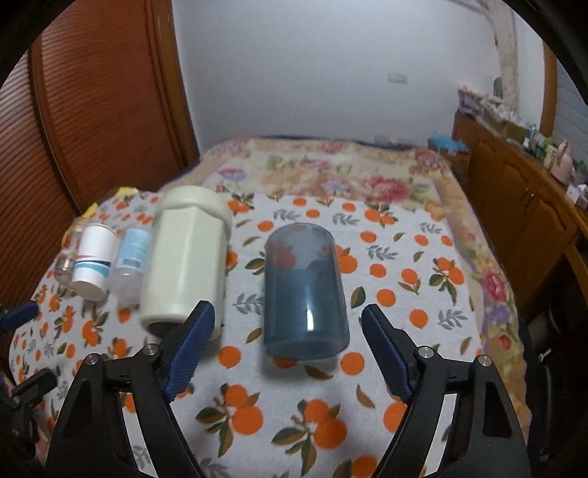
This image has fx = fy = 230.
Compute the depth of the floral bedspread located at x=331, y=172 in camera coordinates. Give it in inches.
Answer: 37.1 inches.
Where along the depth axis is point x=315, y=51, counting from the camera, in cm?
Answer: 134.7 centimetres.
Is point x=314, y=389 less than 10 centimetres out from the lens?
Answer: No.
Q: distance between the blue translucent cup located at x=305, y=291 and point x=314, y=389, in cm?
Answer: 8.4 centimetres.
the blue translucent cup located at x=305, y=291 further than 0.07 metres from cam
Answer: Yes.
